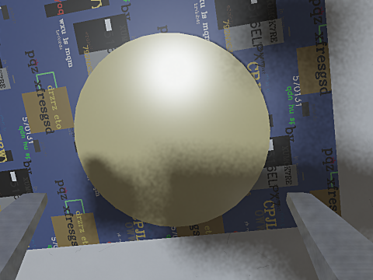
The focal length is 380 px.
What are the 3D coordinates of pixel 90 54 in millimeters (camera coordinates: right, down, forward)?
(-44, -39, 169)

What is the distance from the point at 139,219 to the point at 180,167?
3.4 cm

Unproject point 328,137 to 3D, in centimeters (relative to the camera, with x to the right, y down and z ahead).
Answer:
(6.2, -0.1, 16.7)

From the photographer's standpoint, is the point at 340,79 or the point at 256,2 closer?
the point at 256,2

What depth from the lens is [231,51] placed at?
0.536 feet

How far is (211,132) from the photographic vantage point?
168 mm

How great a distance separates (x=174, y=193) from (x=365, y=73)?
0.112 metres

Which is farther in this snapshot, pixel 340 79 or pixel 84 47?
pixel 340 79

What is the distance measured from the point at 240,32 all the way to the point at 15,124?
0.376 feet

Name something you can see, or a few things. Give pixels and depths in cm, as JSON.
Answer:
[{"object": "book", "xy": [43, 68], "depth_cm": 17.3}, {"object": "coaster", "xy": [172, 129], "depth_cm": 16.9}]

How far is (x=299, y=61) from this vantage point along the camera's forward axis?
0.162m

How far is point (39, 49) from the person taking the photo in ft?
0.560

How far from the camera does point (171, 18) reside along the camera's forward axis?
16.3 cm

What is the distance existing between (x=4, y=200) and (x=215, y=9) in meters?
0.140

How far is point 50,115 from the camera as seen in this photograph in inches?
6.98

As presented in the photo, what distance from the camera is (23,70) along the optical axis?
0.174 meters

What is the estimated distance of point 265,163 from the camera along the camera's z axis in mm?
173
